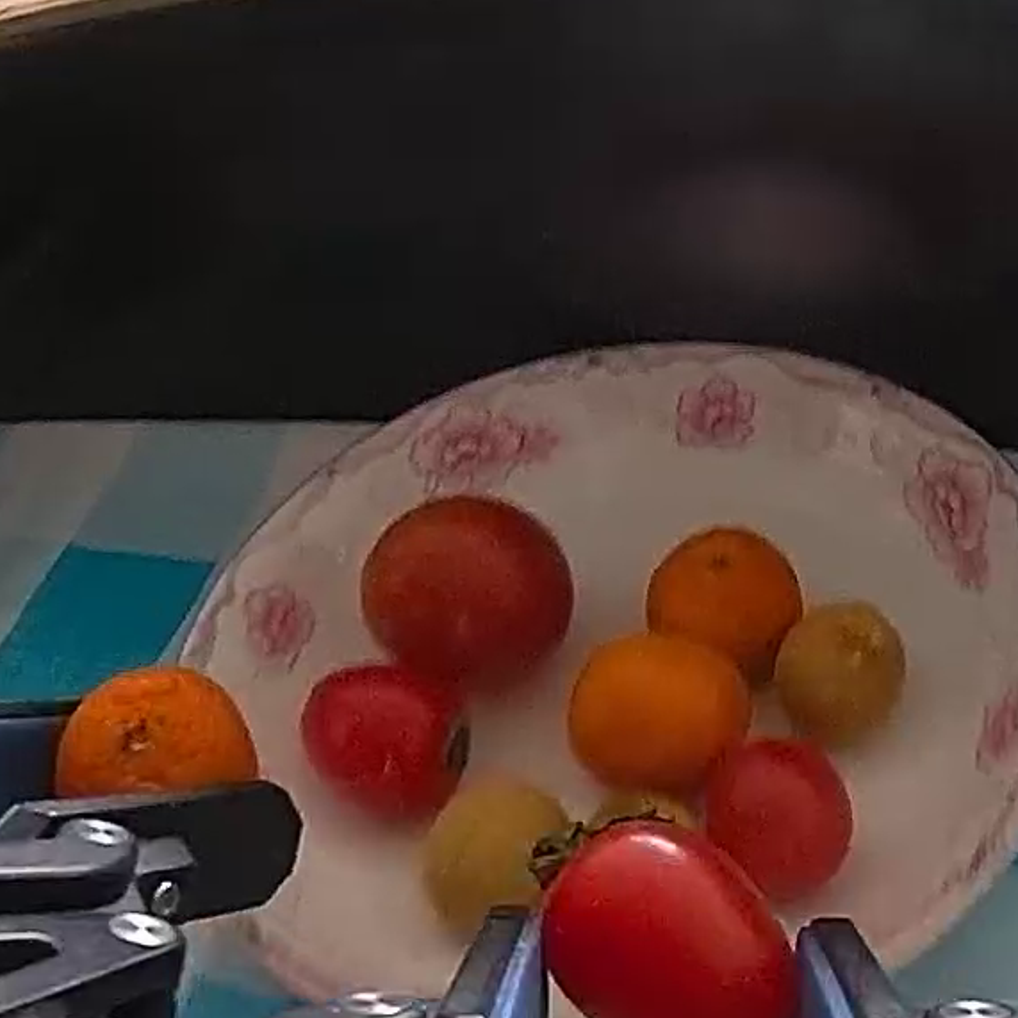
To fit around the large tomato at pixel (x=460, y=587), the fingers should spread 1.7 inches.
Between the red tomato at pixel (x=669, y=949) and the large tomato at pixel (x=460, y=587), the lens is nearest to the red tomato.
